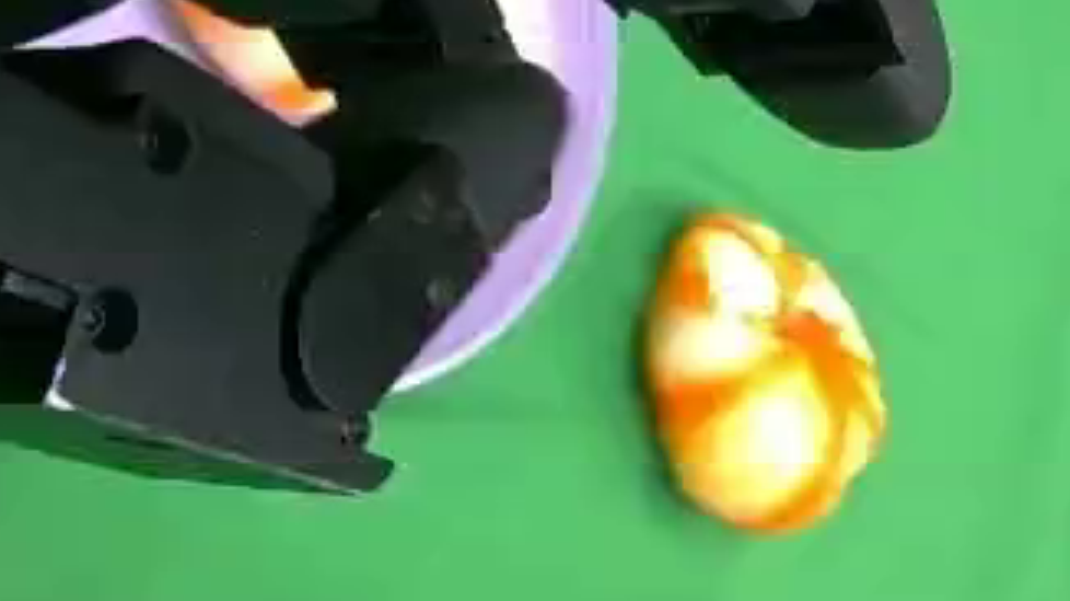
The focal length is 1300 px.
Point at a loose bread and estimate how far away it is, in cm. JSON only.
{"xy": [756, 369], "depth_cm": 41.0}
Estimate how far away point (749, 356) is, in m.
0.411
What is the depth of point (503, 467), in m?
0.383
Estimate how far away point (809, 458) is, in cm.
41.1
